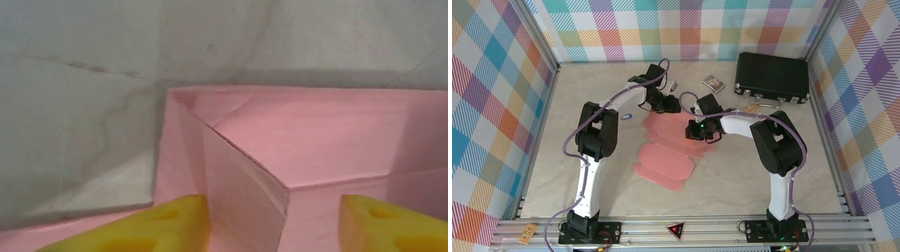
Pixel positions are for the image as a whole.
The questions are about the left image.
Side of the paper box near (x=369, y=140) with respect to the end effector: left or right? Right
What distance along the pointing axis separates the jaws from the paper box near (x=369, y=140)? Approximately 5.2 centimetres
